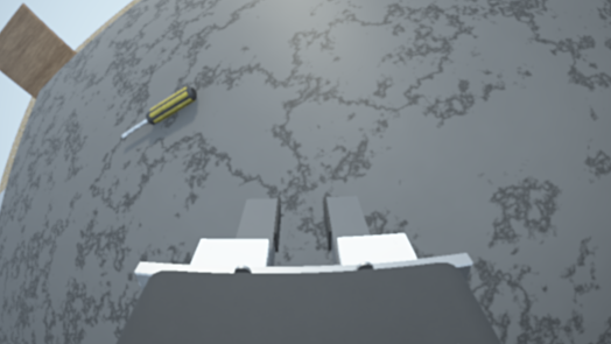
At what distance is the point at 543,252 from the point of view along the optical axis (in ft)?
0.569

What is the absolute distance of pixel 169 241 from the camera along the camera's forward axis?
297 mm

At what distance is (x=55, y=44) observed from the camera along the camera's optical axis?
163.2 cm

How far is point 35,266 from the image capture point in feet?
1.262

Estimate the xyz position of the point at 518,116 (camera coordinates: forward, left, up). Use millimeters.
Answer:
(220, -173, 44)

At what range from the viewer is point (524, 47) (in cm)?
24.2

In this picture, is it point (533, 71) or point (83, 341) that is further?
point (83, 341)

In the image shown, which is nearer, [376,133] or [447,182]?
[447,182]

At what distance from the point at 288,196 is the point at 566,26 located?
33.1 centimetres

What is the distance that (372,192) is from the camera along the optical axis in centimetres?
24.3

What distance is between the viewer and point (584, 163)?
18.2 centimetres

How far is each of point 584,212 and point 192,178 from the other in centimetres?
35.2

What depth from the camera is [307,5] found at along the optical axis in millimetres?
388

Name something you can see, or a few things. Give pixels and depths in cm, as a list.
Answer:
- screwdriver (167, 107): 37.1 cm

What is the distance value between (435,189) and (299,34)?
249 mm

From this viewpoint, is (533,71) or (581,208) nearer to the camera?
(581,208)

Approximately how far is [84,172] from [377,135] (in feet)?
1.442

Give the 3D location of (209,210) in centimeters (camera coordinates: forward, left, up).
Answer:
(29.5, 9.1, -3.7)
